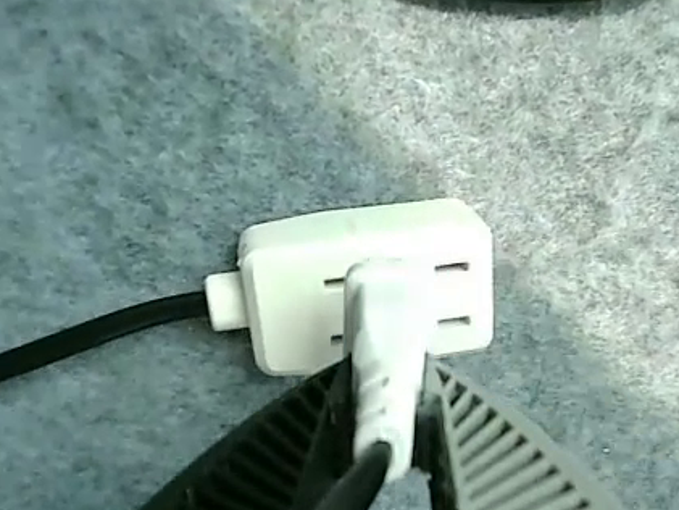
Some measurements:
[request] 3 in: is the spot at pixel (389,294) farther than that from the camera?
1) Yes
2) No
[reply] 1) Yes
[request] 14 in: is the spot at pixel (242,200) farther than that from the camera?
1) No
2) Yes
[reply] 1) No
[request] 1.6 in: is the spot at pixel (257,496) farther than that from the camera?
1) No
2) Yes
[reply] 2) Yes
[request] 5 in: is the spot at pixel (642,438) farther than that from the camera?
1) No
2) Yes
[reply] 2) Yes
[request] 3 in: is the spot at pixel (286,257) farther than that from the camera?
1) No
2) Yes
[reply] 2) Yes
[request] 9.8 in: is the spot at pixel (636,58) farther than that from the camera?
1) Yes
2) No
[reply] 2) No
